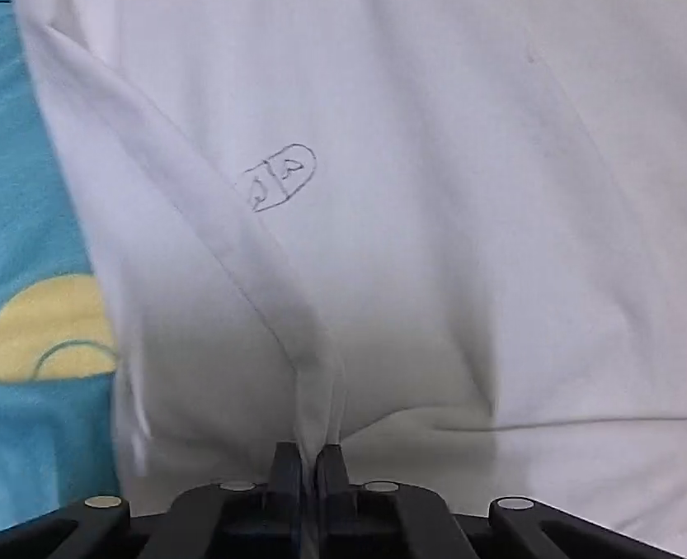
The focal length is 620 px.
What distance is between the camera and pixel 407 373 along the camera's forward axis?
16.4 cm

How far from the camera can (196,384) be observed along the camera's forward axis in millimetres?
150

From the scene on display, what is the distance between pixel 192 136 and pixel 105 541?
0.117 meters

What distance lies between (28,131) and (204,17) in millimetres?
94

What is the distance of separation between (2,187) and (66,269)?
47mm

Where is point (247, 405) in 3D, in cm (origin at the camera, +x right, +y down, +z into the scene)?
(-2.4, 3.1, 15.1)

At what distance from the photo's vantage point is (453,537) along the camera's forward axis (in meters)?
0.083

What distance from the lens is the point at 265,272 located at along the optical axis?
156 millimetres

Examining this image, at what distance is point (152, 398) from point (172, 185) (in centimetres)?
5.6

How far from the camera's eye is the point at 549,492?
6.18 inches

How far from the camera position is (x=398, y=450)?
0.157 m

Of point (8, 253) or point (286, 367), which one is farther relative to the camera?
point (8, 253)

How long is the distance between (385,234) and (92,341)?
108 millimetres

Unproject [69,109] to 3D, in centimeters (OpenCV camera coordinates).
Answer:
(-7.8, -5.0, 16.1)

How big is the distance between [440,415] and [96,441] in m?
0.110

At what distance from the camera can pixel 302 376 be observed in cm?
15.1

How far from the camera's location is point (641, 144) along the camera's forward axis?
190 mm

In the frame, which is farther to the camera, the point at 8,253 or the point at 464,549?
the point at 8,253

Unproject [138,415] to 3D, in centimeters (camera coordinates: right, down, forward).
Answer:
(-5.3, 3.5, 15.0)

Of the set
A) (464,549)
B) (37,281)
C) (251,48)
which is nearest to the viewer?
(464,549)

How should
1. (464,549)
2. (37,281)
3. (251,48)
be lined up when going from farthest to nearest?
(37,281), (251,48), (464,549)

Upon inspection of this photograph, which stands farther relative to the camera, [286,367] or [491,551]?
[286,367]

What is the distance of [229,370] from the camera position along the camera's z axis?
152 millimetres
